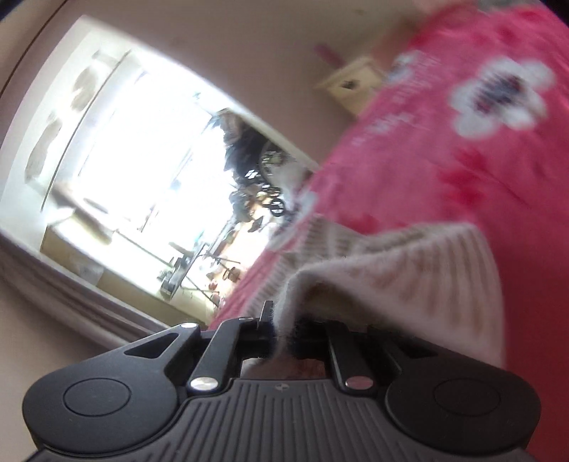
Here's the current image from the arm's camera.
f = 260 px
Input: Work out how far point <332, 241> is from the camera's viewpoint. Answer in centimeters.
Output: 47.1
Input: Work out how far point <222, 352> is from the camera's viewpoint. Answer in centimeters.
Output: 7.2
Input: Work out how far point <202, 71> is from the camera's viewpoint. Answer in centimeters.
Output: 130.1
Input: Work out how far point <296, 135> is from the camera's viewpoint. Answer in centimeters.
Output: 153.4
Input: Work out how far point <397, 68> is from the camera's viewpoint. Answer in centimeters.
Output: 66.1
